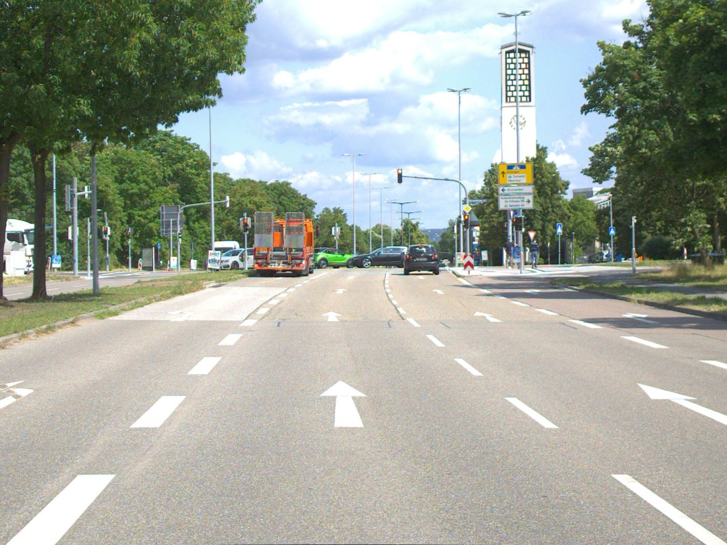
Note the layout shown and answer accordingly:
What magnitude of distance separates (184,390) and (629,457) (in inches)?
256

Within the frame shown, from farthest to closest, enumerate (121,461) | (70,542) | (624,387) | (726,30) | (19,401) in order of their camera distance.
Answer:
(726,30)
(624,387)
(19,401)
(121,461)
(70,542)

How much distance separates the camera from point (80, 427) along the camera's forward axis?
13.4m

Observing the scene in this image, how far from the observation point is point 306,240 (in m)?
76.1

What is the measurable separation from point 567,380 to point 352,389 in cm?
327

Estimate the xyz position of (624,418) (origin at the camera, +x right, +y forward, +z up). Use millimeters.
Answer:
(2419, 14473, -1350)

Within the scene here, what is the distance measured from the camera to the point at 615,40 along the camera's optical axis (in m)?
59.5

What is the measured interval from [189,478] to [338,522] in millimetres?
2019

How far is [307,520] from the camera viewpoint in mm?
8695

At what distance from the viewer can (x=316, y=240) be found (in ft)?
250

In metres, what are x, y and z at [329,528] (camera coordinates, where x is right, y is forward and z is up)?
(-0.19, 8.42, -1.38)

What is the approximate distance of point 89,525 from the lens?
855 cm

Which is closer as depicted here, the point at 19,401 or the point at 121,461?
the point at 121,461

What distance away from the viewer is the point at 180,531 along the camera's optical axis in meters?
8.37

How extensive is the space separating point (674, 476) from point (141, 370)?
399 inches

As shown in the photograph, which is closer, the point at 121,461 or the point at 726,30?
the point at 121,461

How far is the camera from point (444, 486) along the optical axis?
395 inches

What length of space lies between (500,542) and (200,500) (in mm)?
2114

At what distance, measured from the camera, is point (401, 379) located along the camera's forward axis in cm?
1856

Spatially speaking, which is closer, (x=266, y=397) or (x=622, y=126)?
(x=266, y=397)

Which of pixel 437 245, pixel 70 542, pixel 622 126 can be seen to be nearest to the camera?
pixel 70 542

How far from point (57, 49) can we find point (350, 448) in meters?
26.4

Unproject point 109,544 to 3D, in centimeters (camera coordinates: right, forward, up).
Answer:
(-131, 799, -139)
